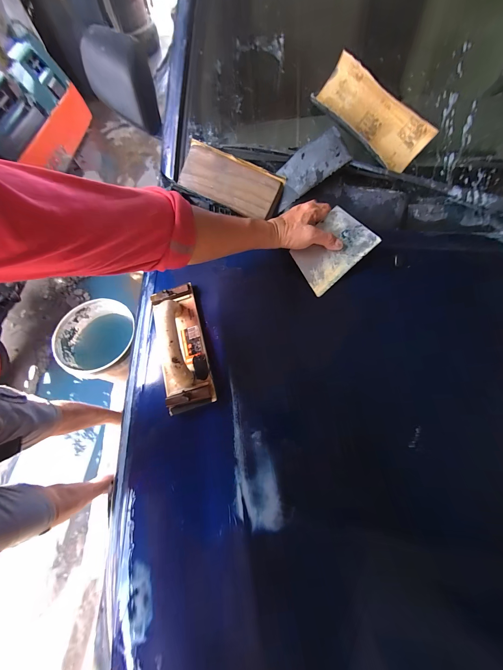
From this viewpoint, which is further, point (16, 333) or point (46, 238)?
point (16, 333)

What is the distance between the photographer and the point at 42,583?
1.448m

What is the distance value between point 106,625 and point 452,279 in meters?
0.861

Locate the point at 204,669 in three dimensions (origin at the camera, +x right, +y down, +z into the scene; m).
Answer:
(-0.088, 0.632, 0.477)

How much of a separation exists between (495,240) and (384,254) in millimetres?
233

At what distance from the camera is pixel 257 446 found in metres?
0.393

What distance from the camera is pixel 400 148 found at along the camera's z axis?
548 millimetres

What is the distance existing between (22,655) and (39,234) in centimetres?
197.7

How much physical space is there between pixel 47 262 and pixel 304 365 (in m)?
0.459

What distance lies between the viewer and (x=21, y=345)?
199.7cm

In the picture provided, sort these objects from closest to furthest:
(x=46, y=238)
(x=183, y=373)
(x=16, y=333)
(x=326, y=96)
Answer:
1. (x=46, y=238)
2. (x=183, y=373)
3. (x=326, y=96)
4. (x=16, y=333)

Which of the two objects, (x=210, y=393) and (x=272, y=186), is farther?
(x=272, y=186)

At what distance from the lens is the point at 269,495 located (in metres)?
0.368

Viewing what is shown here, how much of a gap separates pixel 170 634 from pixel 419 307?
33.97 inches

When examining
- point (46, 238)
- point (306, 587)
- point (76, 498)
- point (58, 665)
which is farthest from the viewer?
point (58, 665)

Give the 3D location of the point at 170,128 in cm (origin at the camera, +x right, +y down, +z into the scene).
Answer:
(-19.3, -49.5, 60.4)

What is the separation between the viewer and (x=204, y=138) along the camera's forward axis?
0.586 meters

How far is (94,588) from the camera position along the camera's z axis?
1343 millimetres

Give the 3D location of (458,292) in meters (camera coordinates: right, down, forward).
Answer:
(0.390, -0.080, 0.477)

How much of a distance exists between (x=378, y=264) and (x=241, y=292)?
0.880 feet

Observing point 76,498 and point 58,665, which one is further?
point 58,665

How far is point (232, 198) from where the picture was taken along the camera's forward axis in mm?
575

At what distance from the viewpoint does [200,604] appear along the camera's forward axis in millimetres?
601
